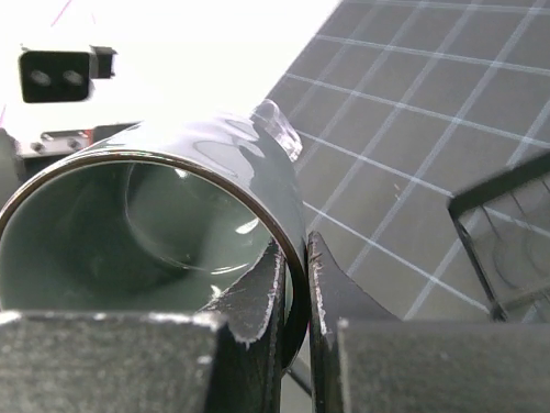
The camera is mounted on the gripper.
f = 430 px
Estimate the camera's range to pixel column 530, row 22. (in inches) 23.7
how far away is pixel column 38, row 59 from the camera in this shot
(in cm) 26.0
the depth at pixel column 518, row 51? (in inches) 23.3
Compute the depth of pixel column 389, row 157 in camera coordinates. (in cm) 63.7
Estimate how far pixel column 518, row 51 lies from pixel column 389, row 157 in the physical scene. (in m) 0.242
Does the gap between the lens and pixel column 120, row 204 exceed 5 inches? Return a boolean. true
